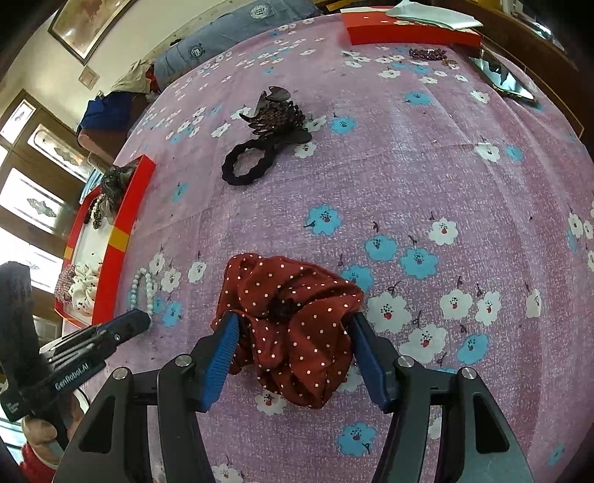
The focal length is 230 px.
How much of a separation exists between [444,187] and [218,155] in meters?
0.219

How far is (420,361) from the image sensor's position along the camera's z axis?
0.333ft

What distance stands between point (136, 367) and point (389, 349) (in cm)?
23.0

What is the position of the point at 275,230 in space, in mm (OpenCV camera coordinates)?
(-13, -18, 162)

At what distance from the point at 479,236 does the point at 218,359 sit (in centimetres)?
15.9

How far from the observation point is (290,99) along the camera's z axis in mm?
218

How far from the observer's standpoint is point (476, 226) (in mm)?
111

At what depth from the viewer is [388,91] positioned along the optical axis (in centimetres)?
17.3

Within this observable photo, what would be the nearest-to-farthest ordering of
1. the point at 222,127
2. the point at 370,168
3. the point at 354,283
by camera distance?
the point at 354,283 < the point at 370,168 < the point at 222,127

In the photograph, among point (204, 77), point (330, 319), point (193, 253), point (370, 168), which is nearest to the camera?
point (330, 319)

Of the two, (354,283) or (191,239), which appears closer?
(354,283)

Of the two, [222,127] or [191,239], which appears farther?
[222,127]

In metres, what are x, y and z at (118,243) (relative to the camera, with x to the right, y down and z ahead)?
(-0.222, -0.016, 0.227)

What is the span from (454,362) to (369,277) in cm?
7.4

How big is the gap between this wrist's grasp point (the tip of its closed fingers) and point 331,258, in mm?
44

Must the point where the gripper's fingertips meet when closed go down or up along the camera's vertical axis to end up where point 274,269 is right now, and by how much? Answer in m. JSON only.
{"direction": "up", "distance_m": 0.029}

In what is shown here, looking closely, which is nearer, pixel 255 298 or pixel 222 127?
pixel 255 298

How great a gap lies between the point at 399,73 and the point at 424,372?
28.7 cm

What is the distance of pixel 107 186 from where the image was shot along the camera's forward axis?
0.753 ft

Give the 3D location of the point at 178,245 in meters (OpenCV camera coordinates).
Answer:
(-0.110, -0.011, 0.198)

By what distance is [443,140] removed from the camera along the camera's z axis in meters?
0.136

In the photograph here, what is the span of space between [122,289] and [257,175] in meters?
0.210

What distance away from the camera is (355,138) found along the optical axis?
16.5cm

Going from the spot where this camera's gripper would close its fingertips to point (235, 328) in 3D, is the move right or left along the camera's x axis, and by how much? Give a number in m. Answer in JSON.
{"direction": "left", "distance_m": 0.030}

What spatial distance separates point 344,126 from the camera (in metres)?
0.174

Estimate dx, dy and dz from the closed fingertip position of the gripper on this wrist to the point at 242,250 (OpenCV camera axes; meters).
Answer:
(-0.038, -0.041, 0.037)

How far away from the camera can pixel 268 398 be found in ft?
0.406
